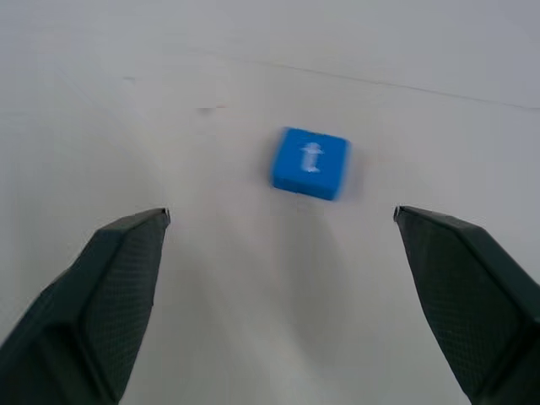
Tell me whether the point at (263,338) is closer to the camera than the point at (231,176).
yes
How much distance separates the camera from the point at (93,279)?
61 mm
the depth at the point at (301,193)?
151 mm
How far back from the lens is the point at (245,159)?
165 mm
Please determine how far apart the point at (292,271) and the point at (231,176) are.
55 mm
